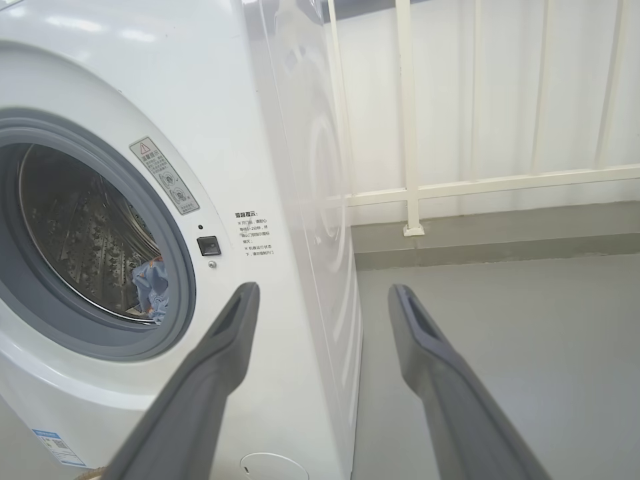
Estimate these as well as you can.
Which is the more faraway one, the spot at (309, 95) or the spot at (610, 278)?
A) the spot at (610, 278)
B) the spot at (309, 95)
A
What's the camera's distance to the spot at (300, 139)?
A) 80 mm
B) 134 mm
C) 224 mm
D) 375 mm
D
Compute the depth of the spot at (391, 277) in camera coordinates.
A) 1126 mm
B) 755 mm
A
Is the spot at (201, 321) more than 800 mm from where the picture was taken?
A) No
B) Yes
A
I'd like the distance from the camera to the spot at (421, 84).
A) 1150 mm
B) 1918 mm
A
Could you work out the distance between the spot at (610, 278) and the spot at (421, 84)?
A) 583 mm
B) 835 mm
B
